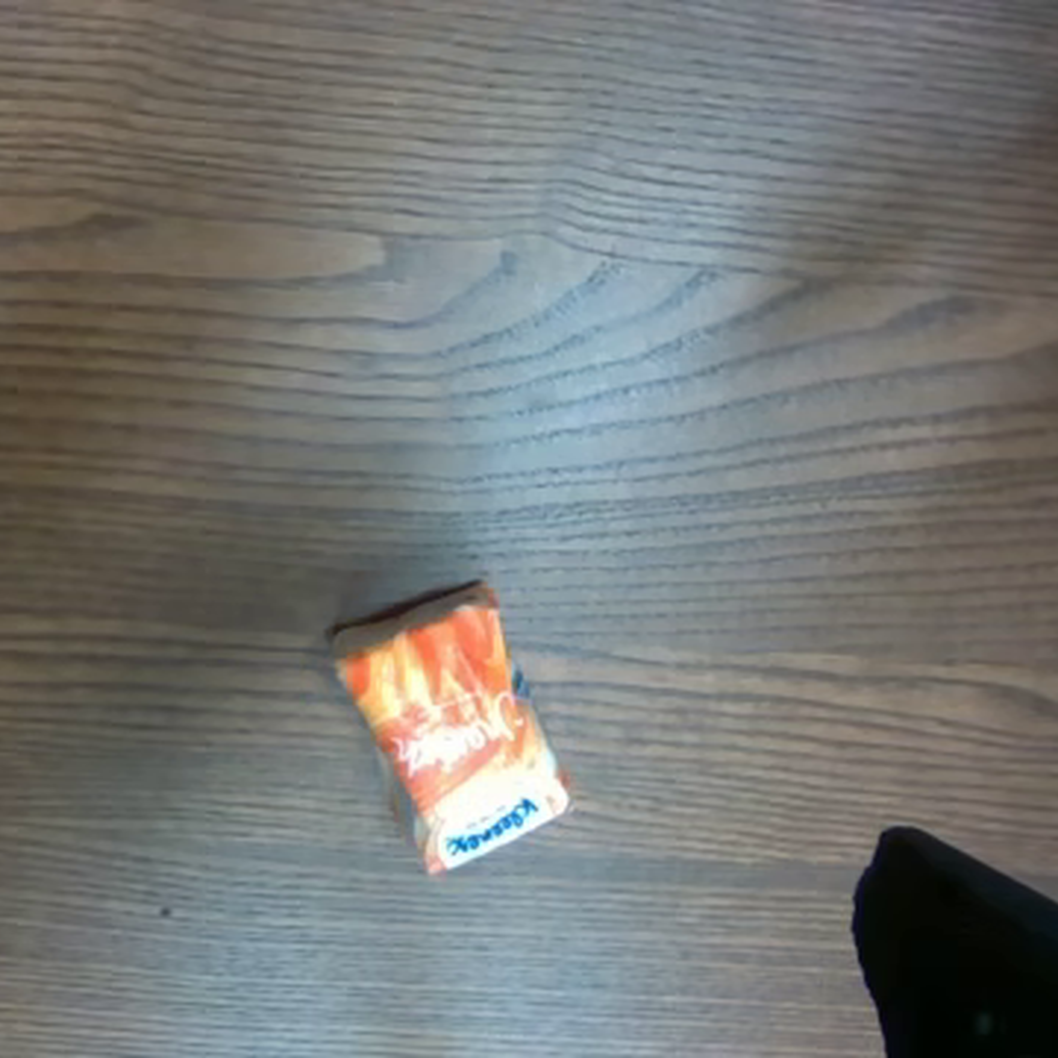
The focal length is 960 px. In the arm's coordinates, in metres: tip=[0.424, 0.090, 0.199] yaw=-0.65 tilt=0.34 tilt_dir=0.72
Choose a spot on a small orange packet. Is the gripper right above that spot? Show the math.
Small orange packet: pixel (424, 659)
Where the gripper would land: (349, 560)
Error right in the image ≈ 0.021 m
Error up in the image ≈ -0.024 m
Image right, in the arm's axes = (cos(yaw), sin(yaw)) = (cos(-0.65), sin(-0.65)) = (0.796, -0.605)
Image up, in the arm's axes = (-sin(yaw), cos(yaw)) = (0.605, 0.796)
Move = error right × image right + error up × image up = 0.021 × (0.796, -0.605) + (-0.024) × (0.605, 0.796) = (0.002, -0.032) m
Goal = tip + move = (0.424, 0.090) + (0.002, -0.032) = (0.426, 0.058) m
Length of the move = √(0.002² + (-0.032)²) = 0.032 m
Lined up (within 0.02 m)? 0.032 ≥ 0.02, so no
